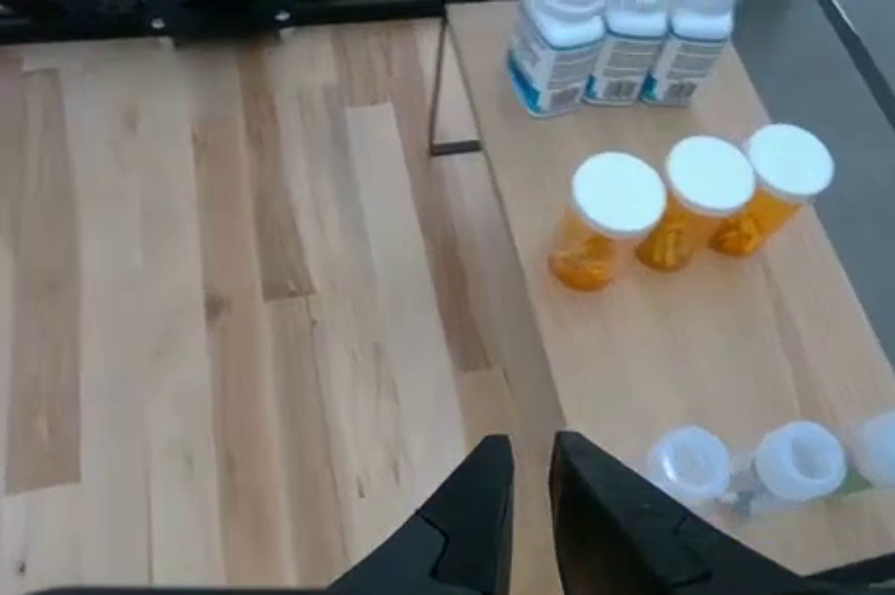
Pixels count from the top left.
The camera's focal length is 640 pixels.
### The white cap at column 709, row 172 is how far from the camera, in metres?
0.314m

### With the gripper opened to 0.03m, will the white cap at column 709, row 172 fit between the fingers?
Nope

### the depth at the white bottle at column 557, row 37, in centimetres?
35.6cm

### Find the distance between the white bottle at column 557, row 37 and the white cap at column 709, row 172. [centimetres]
12.0cm

